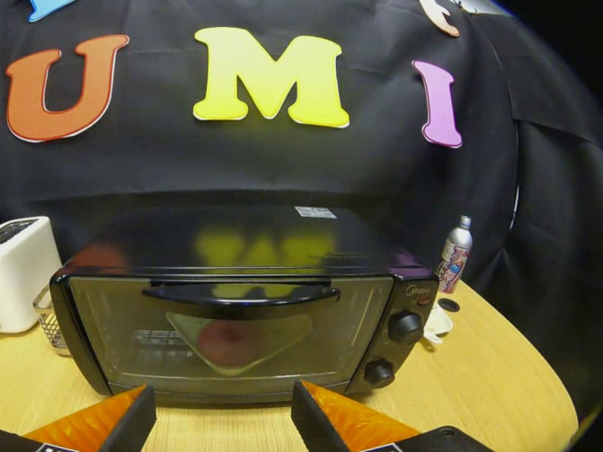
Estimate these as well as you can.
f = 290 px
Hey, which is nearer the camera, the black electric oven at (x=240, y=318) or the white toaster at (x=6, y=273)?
black electric oven
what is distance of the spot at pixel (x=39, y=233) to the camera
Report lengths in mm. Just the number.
315
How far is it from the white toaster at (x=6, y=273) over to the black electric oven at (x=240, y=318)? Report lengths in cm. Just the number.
34.2
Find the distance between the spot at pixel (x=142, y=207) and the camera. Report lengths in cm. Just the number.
49.2
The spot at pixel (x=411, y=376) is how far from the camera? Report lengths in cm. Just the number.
31.2
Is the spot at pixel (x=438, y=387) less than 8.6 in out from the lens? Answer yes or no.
no
